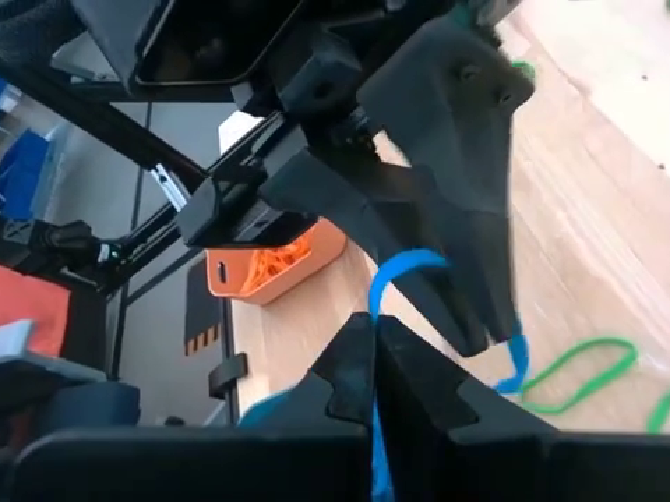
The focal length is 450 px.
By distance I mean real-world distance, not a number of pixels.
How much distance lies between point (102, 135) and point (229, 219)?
1.542 feet

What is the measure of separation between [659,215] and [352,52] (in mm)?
274

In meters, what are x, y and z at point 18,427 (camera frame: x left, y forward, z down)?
(0.910, 1.285, 0.508)

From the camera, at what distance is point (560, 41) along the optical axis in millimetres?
414

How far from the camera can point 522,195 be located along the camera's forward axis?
369 millimetres

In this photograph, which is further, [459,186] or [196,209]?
[196,209]

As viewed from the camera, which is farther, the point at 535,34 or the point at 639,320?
the point at 535,34

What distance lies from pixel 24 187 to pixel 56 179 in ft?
1.493

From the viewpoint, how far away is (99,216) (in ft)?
10.436

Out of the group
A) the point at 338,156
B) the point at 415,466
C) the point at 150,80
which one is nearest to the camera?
the point at 415,466

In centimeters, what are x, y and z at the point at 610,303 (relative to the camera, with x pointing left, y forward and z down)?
(-18.2, 29.6, 3.5)

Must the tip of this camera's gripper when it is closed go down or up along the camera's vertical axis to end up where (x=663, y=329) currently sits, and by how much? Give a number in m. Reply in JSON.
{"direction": "down", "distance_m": 0.029}

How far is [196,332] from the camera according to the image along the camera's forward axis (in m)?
1.972

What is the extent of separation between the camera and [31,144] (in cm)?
380.6

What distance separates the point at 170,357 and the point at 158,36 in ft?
6.814

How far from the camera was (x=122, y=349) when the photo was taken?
229.2 cm

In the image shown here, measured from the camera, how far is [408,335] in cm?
9.2

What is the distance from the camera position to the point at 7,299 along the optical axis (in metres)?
2.027

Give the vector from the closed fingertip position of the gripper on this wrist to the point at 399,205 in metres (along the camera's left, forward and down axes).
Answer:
(-0.011, 0.040, -0.034)

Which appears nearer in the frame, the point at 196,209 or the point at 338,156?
the point at 338,156

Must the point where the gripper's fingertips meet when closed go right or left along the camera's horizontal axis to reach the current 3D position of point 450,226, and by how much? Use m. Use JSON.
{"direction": "right", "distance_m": 0.021}

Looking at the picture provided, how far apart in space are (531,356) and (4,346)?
4.022ft

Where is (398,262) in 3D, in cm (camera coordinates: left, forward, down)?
(-1.8, 13.1, 0.3)

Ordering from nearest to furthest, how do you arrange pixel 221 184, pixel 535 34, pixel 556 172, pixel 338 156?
pixel 338 156
pixel 221 184
pixel 556 172
pixel 535 34

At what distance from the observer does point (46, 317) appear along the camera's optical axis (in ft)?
7.013

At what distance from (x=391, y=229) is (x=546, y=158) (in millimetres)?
288

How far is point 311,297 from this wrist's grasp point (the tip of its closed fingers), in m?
0.357
